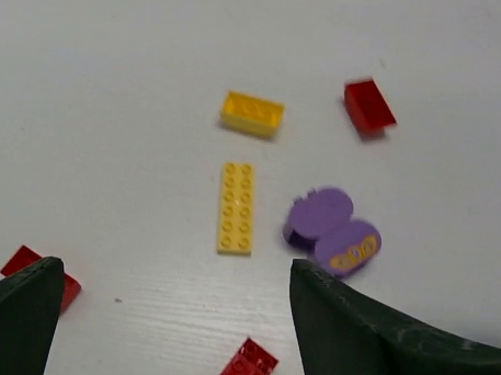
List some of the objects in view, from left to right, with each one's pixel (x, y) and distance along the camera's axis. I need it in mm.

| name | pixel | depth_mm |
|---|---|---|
| yellow toy brick | [235, 229] | 407 |
| yellow toy brick | [240, 112] | 456 |
| purple plastic toy | [311, 217] | 388 |
| purple plastic toy | [341, 252] | 373 |
| red toy brick | [366, 106] | 453 |

